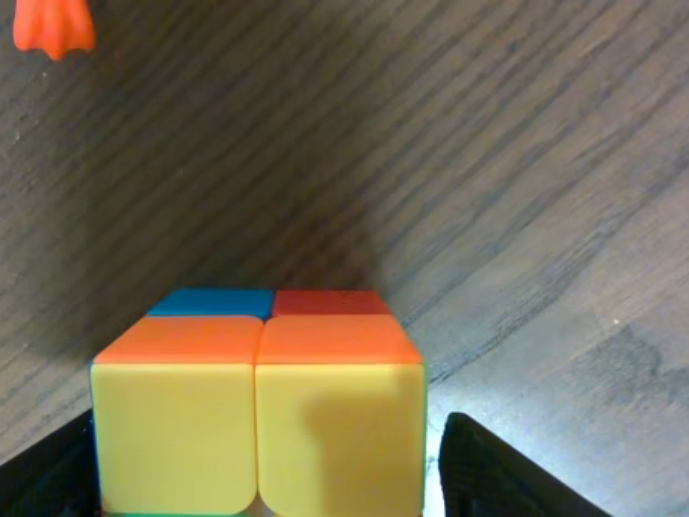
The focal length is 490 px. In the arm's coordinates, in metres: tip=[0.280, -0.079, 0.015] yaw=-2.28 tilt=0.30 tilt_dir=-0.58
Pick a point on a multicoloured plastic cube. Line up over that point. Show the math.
Multicoloured plastic cube: pixel (182, 407)
Spot straight below the gripper: (274, 450)
Error right in the image ≈ -0.013 m
Error up in the image ≈ 0.017 m
Image right, in the arm's axes = (cos(yaw), sin(yaw)) = (cos(-2.28), sin(-2.28)) = (-0.651, -0.759)
Image up, in the arm's axes = (-sin(yaw), cos(yaw)) = (0.759, -0.651)
Move = error right * image right + error up * image up = -0.013 * (-0.651, -0.759) + 0.017 * (0.759, -0.651) = (0.021, -0.001) m
Target = tip + move = (0.280, -0.079) + (0.021, -0.001) = (0.301, -0.080) m
Length of the move = sqrt(0.021^2 + (-0.001)^2) = 0.021 m
Already lined up (within 0.02 m)? 0.021 >= 0.02, so no
